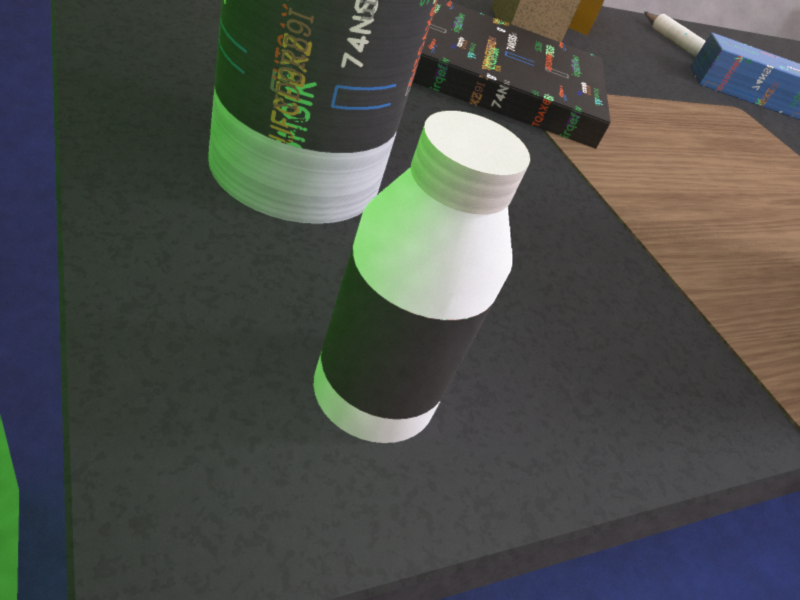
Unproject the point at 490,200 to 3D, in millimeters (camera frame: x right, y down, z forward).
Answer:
(24, -26, 169)

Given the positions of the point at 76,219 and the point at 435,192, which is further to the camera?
the point at 76,219

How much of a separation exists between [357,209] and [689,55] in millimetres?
529

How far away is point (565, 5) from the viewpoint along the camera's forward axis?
0.546 m

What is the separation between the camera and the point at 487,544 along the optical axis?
8.43 inches

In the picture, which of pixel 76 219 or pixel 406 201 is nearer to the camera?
pixel 406 201

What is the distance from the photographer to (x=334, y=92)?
0.260 meters

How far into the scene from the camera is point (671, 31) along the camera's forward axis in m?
0.686

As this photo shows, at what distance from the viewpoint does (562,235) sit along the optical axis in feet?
1.184

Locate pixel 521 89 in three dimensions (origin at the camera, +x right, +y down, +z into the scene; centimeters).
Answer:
(8.2, -14.1, 43.2)

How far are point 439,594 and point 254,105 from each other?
202 mm

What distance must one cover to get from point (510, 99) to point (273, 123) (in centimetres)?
21.9

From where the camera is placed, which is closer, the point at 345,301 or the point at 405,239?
the point at 405,239

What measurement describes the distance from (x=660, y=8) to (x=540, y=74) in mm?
2715

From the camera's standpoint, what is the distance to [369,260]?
0.185 m

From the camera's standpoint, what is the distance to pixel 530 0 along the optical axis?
540mm

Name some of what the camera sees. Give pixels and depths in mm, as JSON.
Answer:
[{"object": "book", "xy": [515, 73], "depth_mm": 449}]

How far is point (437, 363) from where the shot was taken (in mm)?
203
